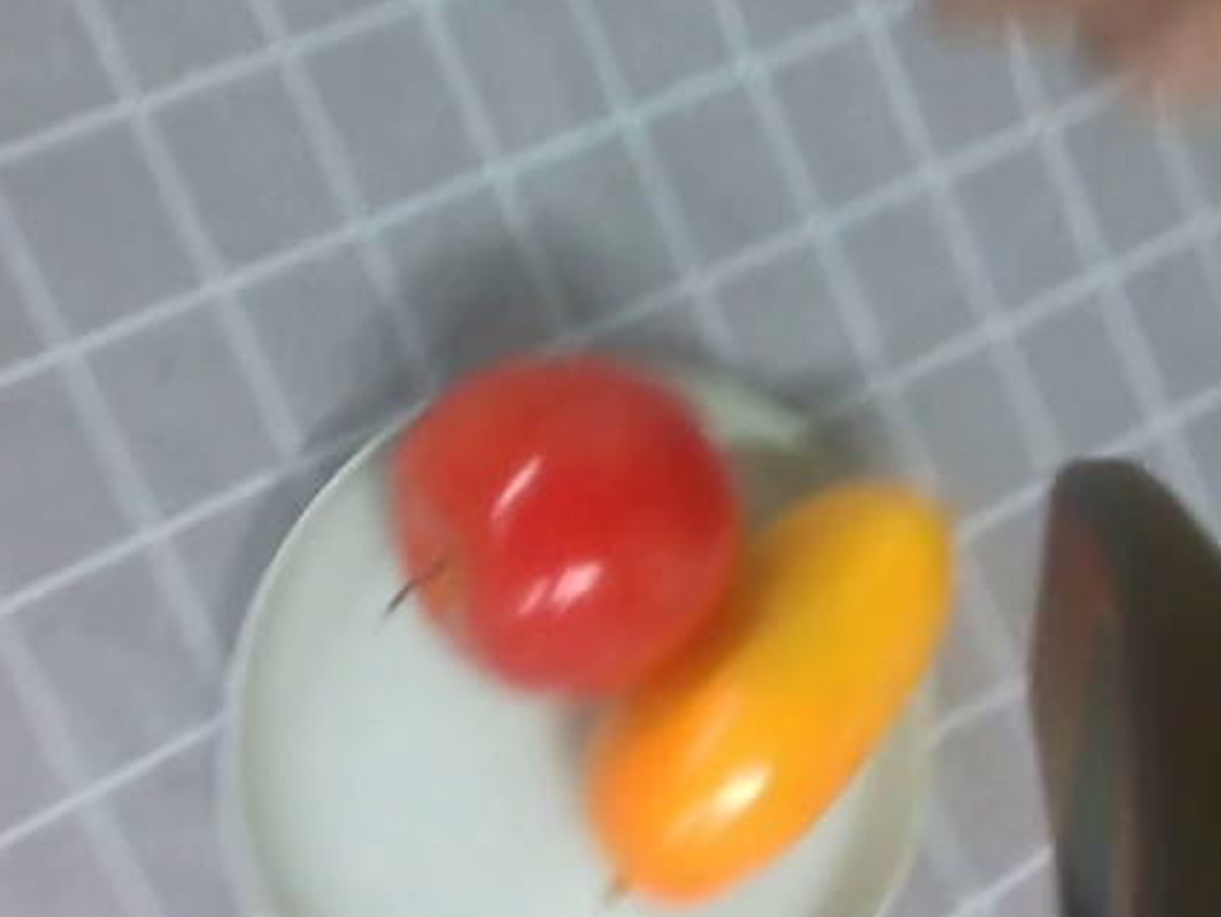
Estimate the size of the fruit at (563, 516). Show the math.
Actual span: about 8.0 cm
Endpoints: (469, 380), (663, 661)
Span in the image = sqrt((663 - 469)^2 + (661 - 380)^2) = 341 px
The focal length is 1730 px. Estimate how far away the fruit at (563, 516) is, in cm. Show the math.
Depth = focal length * actual span / span in the image = 1730 * 8.0 / 341 = 40.6 cm
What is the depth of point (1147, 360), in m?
0.531
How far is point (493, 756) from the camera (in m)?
0.447
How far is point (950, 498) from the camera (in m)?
0.502
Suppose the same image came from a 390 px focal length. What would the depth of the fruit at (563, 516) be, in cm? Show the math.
Depth = focal length * actual span / span in the image = 390 * 8.0 / 341 = 9.1 cm
